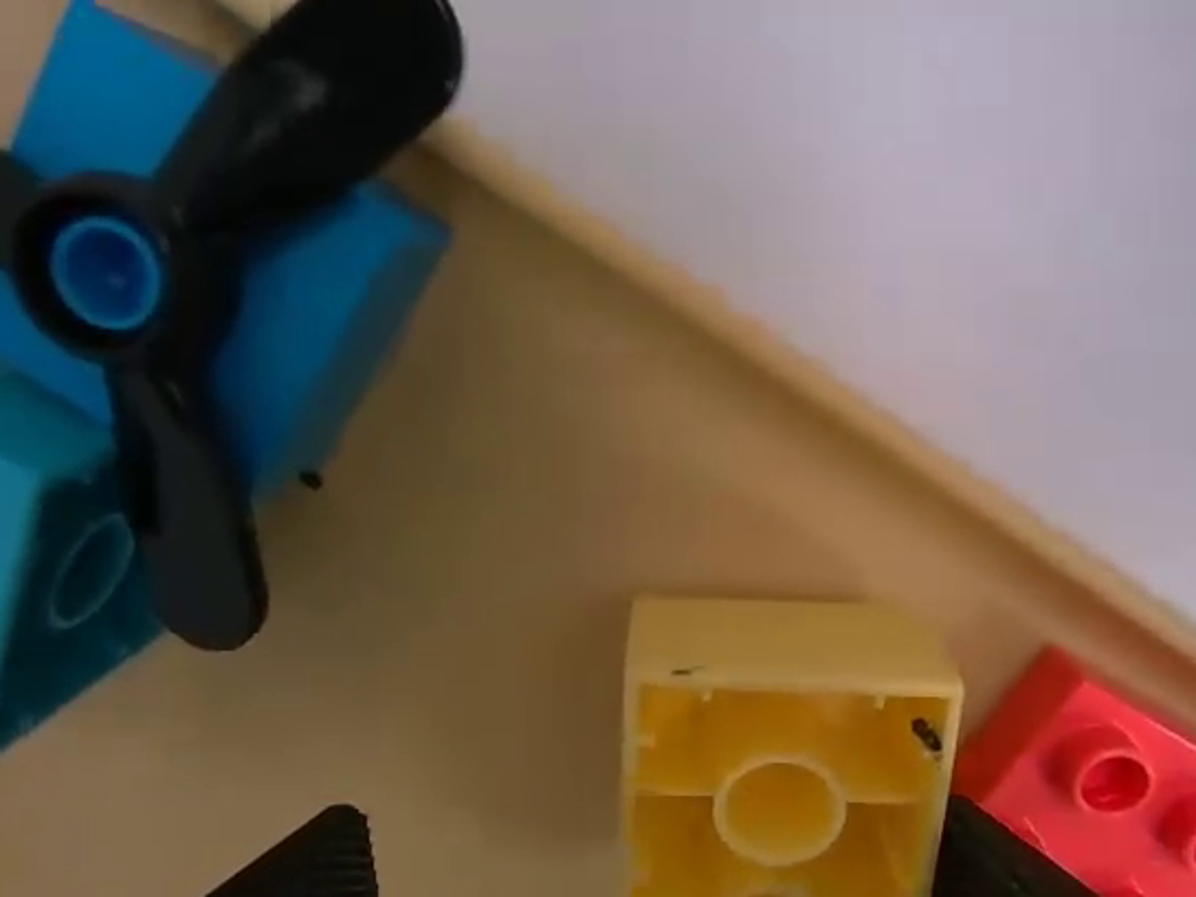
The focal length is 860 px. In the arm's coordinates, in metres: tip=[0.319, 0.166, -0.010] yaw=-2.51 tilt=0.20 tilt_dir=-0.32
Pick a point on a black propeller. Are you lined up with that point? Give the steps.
Black propeller: pixel (205, 399)
Spot straight below the gripper: (645, 847)
Error right in the image ≈ -0.040 m
Error up in the image ≈ 0.050 m
Image right, in the arm's axes = (cos(yaw), sin(yaw)) = (cos(-2.51), sin(-2.51)) = (-0.807, -0.590)
Image up, in the arm's axes = (-sin(yaw), cos(yaw)) = (0.590, -0.807)
Move = error right · image right + error up · image up = -0.040 · (-0.807, -0.590) + 0.050 · (0.590, -0.807) = (0.062, -0.017) m
Target = tip + move = (0.319, 0.166) + (0.062, -0.017) = (0.381, 0.149) m
Distance to move = √(0.062² + (-0.017)²) = 0.064 m
Lined up (within 0.02 m)? 0.064 ≥ 0.02, so no
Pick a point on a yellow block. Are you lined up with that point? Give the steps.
Yellow block: pixel (774, 825)
Spot straight below the gripper: (645, 847)
Error right in the image ≈ 0.014 m
Error up in the image ≈ 0.009 m
Image right, in the arm's axes = (cos(yaw), sin(yaw)) = (cos(-2.51), sin(-2.51)) = (-0.807, -0.590)
Image up, in the arm's axes = (-sin(yaw), cos(yaw)) = (0.590, -0.807)
Move = error right · image right + error up · image up = 0.014 · (-0.807, -0.590) + 0.009 · (0.590, -0.807) = (-0.006, -0.016) m
Target = tip + move = (0.319, 0.166) + (-0.006, -0.016) = (0.313, 0.150) m
Distance to move = √((-0.006)² + (-0.016)²) = 0.017 m
Lined up (within 0.02 m)? 0.017 < 0.02, so yes
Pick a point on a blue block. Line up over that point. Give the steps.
Blue block: pixel (84, 100)
Spot straight below the gripper: (645, 847)
Error right in the image ≈ -0.048 m
Error up in the image ≈ 0.076 m
Image right, in the arm's axes = (cos(yaw), sin(yaw)) = (cos(-2.51), sin(-2.51)) = (-0.807, -0.590)
Image up, in the arm's axes = (-sin(yaw), cos(yaw)) = (0.590, -0.807)
Move = error right · image right + error up · image up = -0.048 · (-0.807, -0.590) + 0.076 · (0.590, -0.807) = (0.084, -0.033) m
Target = tip + move = (0.319, 0.166) + (0.084, -0.033) = (0.403, 0.133) m
Distance to move = √(0.084² + (-0.033)²) = 0.090 m
Already lined up (within 0.02 m)? 0.090 ≥ 0.02, so no
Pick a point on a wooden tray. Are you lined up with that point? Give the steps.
Wooden tray: pixel (504, 528)
Spot straight below the gripper: (645, 847)
Error right in the image ≈ -0.019 m
Error up in the image ≈ 0.032 m
Image right, in the arm's axes = (cos(yaw), sin(yaw)) = (cos(-2.51), sin(-2.51)) = (-0.807, -0.590)
Image up, in the arm's axes = (-sin(yaw), cos(yaw)) = (0.590, -0.807)
Move = error right · image right + error up · image up = -0.019 · (-0.807, -0.590) + 0.032 · (0.590, -0.807) = (0.034, -0.015) m
Target = tip + move = (0.319, 0.166) + (0.034, -0.015) = (0.353, 0.151) m
Distance to move = √(0.034² + (-0.015)²) = 0.037 m
Lined up (within 0.02 m)? 0.037 ≥ 0.02, so no
